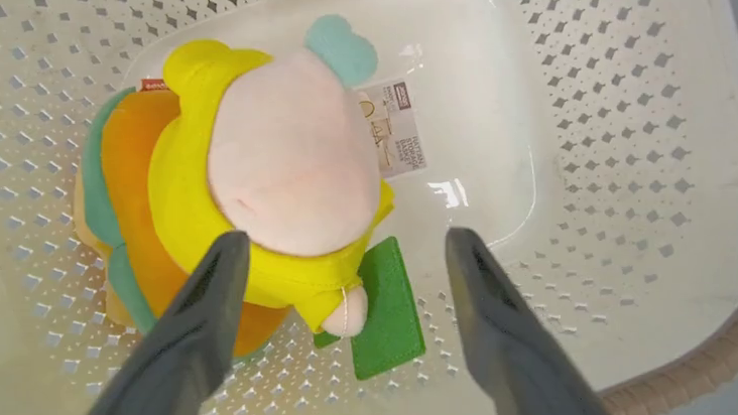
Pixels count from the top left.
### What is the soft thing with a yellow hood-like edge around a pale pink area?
A plush toy

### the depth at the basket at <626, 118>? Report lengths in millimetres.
Approx. 229 millimetres

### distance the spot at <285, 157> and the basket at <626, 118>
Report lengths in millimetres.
Approx. 162 millimetres

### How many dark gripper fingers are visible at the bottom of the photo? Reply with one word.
Two

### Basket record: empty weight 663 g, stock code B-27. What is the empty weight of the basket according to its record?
The basket's empty weight is 663 g.

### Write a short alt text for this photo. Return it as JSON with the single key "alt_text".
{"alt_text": "A robot gripper above a white perforated basket holding colorful plush toys"}

